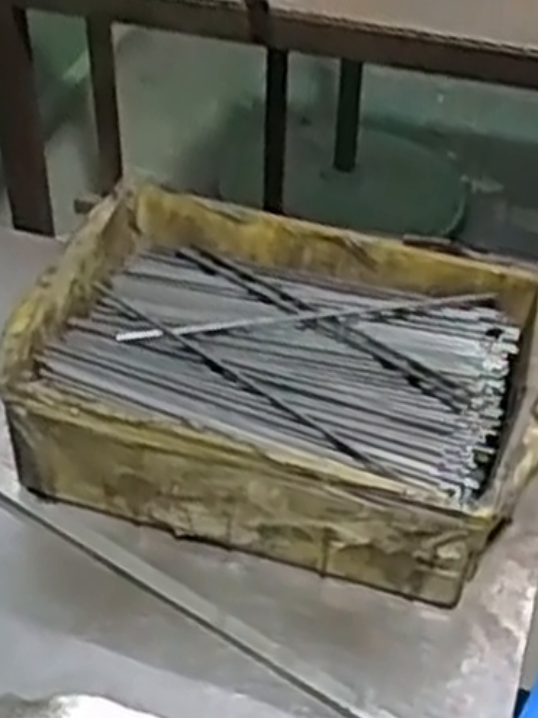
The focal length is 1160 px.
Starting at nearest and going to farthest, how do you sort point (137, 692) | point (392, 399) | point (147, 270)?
point (137, 692) < point (392, 399) < point (147, 270)

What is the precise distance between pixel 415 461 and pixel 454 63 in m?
0.354

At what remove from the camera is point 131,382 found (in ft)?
1.813

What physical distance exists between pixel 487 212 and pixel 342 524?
1.676 metres

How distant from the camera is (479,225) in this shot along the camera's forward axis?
2.147 metres

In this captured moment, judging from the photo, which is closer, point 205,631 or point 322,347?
point 205,631

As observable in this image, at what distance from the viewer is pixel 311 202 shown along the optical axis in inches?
85.85

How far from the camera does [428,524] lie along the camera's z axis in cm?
48.9

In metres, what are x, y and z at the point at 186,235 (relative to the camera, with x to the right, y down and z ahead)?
(-0.045, -0.066, 0.656)

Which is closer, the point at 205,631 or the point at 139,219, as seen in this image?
the point at 205,631

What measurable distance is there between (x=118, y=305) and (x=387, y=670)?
23.1cm

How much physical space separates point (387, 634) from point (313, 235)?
0.732 ft

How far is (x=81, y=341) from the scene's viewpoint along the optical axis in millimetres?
580

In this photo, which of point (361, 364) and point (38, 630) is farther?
point (361, 364)

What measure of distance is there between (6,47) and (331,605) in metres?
0.527

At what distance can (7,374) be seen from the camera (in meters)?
0.531

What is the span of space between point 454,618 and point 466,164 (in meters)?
1.792

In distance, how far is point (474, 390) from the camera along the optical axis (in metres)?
0.573

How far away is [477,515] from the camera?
479 mm

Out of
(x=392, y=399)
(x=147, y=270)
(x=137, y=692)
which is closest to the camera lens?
(x=137, y=692)

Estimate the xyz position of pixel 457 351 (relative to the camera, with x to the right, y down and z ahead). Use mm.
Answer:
(94, -3, 587)

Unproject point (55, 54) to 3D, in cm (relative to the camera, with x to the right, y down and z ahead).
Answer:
(-40.7, -57.4, 235.1)

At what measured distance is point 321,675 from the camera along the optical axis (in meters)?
0.498
